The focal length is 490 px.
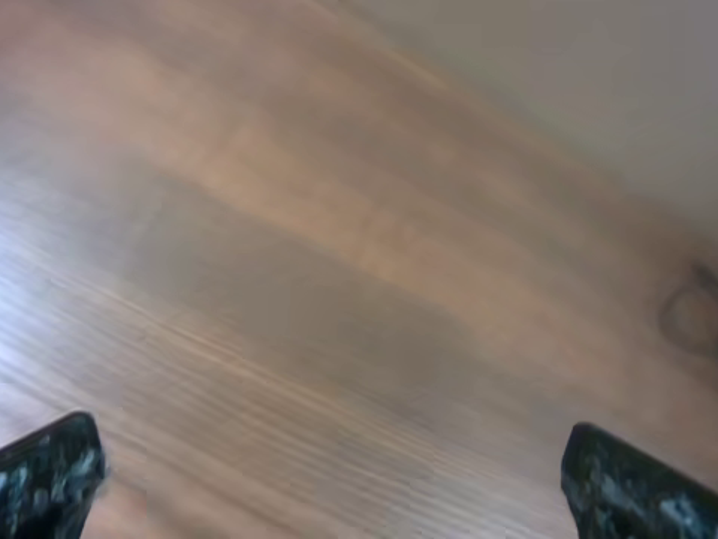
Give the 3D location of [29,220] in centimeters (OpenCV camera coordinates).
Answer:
(-24.6, -3.6, 35.0)

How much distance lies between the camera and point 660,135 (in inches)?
28.31

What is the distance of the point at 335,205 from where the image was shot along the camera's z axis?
49.4 centimetres

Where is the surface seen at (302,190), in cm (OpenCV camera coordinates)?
(-5.7, -7.8, 48.4)

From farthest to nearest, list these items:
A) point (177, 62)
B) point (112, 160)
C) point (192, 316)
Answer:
1. point (177, 62)
2. point (112, 160)
3. point (192, 316)

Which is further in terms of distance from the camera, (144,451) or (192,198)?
(192,198)

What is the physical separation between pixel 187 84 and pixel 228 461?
14.16 inches

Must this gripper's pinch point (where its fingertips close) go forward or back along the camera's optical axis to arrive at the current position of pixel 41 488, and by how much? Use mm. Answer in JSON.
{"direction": "back", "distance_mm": 20}

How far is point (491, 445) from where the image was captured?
17.55 inches

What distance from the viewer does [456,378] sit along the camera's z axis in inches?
18.26

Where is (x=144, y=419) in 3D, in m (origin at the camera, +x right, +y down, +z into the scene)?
(-0.147, 0.103, 0.325)

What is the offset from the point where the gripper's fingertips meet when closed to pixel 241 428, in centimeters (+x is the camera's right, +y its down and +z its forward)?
(-8.1, 8.3, 25.7)

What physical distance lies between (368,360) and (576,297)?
0.31m

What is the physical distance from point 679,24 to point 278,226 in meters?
0.55

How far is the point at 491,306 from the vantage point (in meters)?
0.53

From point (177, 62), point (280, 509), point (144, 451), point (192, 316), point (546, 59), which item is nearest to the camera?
point (144, 451)

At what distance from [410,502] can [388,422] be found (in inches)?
2.47

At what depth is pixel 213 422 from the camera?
34.5 cm

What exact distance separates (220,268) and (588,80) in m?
0.57

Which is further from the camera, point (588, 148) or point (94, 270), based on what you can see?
point (588, 148)

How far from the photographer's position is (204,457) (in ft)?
1.09

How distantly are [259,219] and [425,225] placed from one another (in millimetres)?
191

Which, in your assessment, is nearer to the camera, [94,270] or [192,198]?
[94,270]

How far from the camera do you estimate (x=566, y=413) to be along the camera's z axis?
1.661ft

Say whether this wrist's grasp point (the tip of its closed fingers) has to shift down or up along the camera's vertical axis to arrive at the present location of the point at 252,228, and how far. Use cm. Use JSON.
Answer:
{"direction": "up", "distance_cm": 7.1}

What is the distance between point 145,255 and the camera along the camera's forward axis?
379 millimetres

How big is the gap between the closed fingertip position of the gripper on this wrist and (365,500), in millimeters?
310
